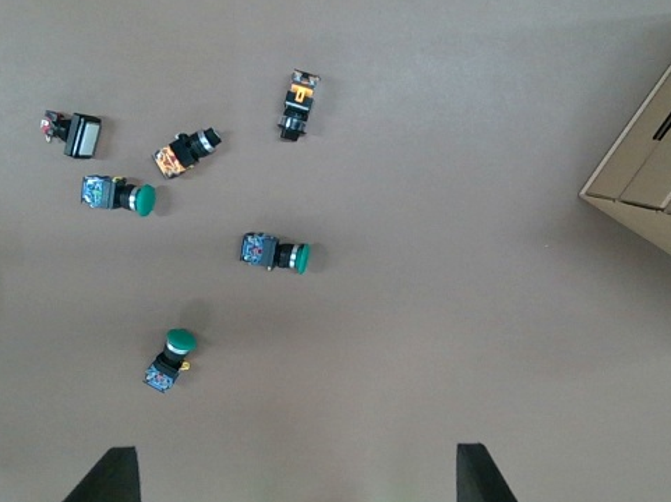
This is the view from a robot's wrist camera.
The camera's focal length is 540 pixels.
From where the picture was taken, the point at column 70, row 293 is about 691 mm away.
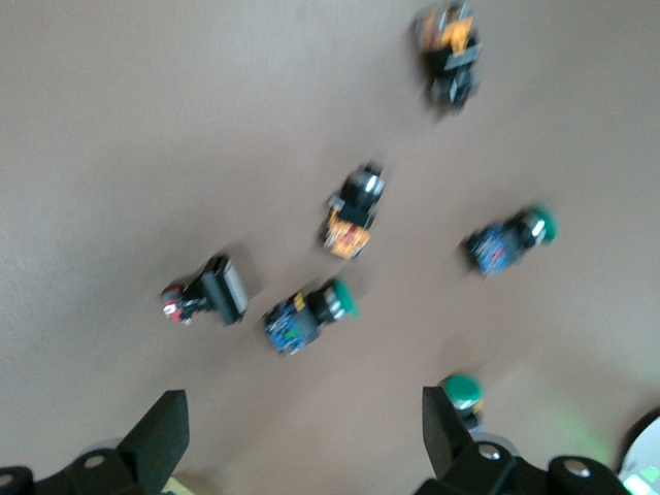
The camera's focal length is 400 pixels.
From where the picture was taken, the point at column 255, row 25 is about 286 mm away.
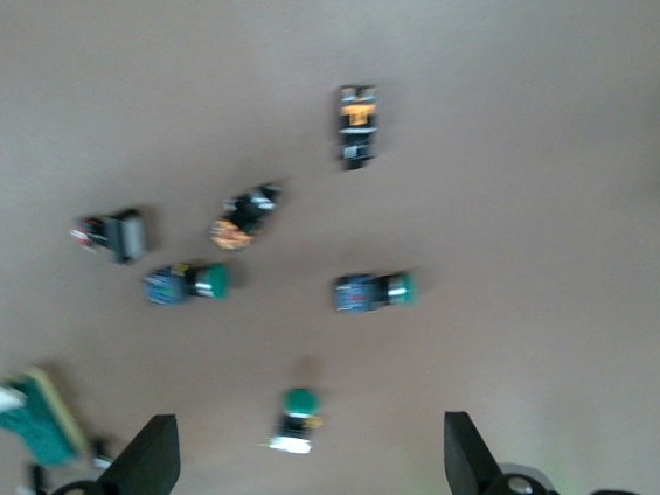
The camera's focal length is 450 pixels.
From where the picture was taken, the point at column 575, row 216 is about 476 mm away.
